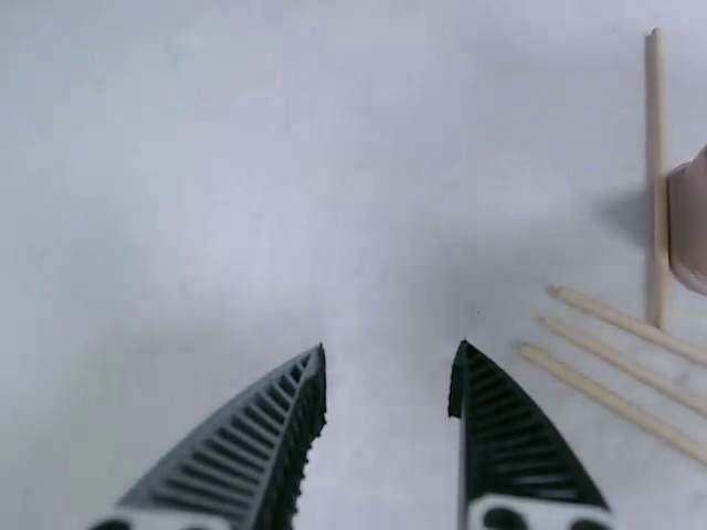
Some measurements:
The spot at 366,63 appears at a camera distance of 23.5 cm.
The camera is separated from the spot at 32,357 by 19.0 cm.
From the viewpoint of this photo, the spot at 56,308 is 19.6 cm away.
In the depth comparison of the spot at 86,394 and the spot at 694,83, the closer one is the spot at 86,394.
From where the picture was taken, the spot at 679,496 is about 17.3 cm away.
